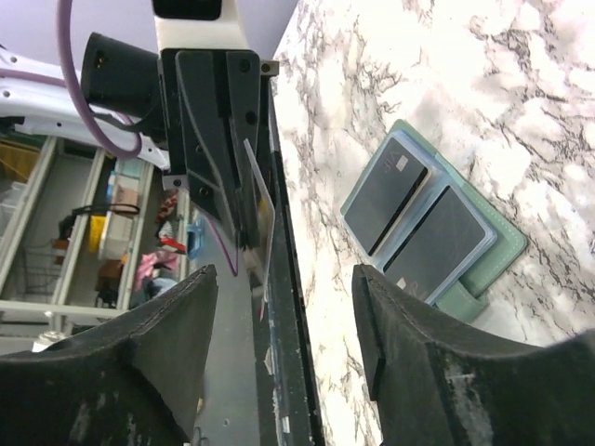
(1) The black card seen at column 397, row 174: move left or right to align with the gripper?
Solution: Left.
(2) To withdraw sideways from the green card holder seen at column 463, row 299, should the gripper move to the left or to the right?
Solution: Left.
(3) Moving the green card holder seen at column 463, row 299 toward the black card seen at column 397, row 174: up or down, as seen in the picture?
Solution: Up.
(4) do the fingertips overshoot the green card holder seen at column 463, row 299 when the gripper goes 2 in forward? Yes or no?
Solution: Yes.
